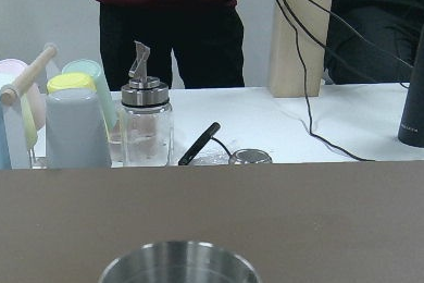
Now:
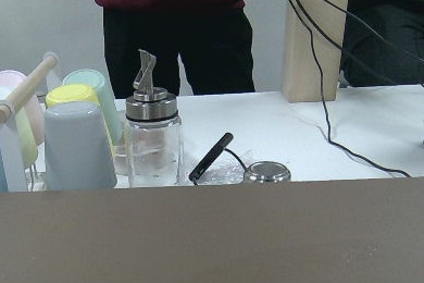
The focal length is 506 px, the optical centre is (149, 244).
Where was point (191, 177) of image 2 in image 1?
[181, 163]
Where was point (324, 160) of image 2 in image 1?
[305, 150]
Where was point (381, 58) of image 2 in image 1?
[363, 57]
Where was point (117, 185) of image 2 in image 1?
[113, 165]
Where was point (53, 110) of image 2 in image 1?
[55, 95]
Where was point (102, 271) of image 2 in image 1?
[100, 235]
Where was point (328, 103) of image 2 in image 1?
[311, 99]
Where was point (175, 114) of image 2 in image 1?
[167, 101]
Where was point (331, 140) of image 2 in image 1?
[312, 133]
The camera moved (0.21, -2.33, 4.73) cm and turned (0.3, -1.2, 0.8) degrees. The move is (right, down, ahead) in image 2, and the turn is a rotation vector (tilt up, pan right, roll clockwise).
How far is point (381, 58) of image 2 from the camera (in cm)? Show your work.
Match in image 1: (363, 57)
Lens distortion: small
With the camera's turn undone = (363, 57) rotated by (-0.3, 1.2, -0.8) degrees = (373, 55)
Disparity in x = 373 − 381 = -8 px, too small to triangulate
Depth by eye ≈ 115.1 cm
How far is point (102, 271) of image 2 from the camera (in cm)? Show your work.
Match in image 1: (100, 235)
Lens distortion: small
With the camera's turn undone = (100, 235) rotated by (-0.3, 1.2, -0.8) degrees = (111, 238)
Disparity in y = 238 − 271 = -33 px
Pixels from centre = 238 − 244 = -6 px
Depth = (focal length × move down − pixels from centre × move ahead) / disparity = (506 × (-2.33) − (-6) × 4.73) / (-33) = (-1178.98 − (-28.38)) / (-33) = -1150.6 / (-33) = 34.9 cm
